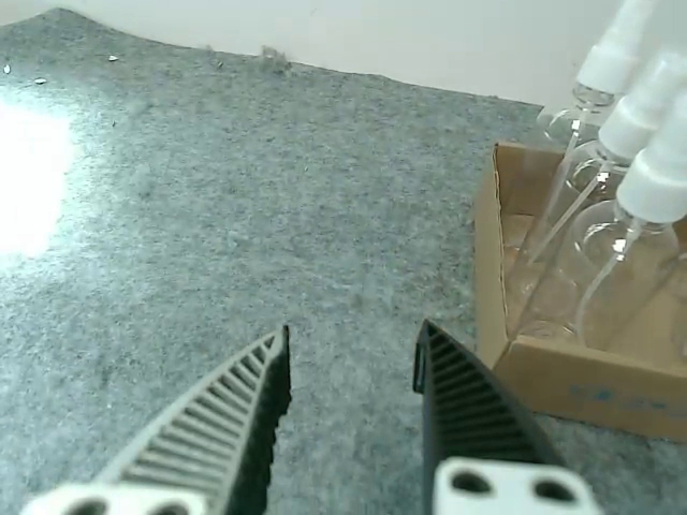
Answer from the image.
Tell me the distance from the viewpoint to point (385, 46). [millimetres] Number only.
411
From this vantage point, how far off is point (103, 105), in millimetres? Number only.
314
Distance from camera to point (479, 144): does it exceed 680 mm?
no
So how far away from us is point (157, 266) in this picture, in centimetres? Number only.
24.3
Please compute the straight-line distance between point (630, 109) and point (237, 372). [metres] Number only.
0.182
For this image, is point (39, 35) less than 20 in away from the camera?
yes
